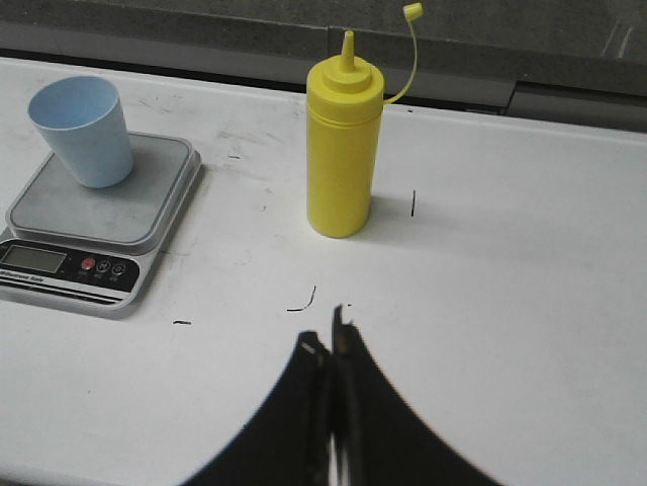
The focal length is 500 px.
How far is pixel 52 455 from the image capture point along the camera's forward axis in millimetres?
367

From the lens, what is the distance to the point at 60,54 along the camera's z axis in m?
0.679

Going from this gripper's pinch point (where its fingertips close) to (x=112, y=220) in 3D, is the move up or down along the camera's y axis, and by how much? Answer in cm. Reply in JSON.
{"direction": "up", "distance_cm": 4.2}

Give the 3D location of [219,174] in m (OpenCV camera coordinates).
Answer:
(-0.112, -0.063, 0.553)

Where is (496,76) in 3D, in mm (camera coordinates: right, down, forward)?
(203, -178, 576)

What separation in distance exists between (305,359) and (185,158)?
17.79 inches

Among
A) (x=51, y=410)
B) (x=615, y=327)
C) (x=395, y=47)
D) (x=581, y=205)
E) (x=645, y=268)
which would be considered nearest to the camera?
(x=51, y=410)

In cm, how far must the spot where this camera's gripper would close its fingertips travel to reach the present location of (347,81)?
29.4

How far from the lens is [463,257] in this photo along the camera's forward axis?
0.487 meters

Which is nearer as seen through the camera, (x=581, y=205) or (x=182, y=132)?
(x=581, y=205)

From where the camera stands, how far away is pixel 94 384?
401mm

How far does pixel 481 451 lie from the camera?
374 mm

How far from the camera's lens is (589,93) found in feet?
1.936

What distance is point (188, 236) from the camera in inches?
19.58

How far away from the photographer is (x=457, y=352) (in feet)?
1.391

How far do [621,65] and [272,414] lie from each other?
602mm

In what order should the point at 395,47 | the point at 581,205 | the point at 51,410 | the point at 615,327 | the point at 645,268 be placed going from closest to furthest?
the point at 51,410 → the point at 615,327 → the point at 645,268 → the point at 581,205 → the point at 395,47

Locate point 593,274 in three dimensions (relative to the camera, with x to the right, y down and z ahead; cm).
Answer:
(25.9, 4.1, 47.6)

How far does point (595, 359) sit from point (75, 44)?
2.288ft

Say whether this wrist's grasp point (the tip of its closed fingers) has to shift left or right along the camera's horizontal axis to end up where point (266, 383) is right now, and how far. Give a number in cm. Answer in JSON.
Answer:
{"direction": "left", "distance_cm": 4.7}

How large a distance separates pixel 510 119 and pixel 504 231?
0.182m

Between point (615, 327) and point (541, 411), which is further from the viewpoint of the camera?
point (615, 327)

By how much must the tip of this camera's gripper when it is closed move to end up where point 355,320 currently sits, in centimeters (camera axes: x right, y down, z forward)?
(2.8, 4.7, 32.6)

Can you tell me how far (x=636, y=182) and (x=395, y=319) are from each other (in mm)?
331

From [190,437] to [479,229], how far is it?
1.089ft

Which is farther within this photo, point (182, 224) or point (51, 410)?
point (182, 224)

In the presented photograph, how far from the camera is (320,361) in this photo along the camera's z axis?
9.5 cm
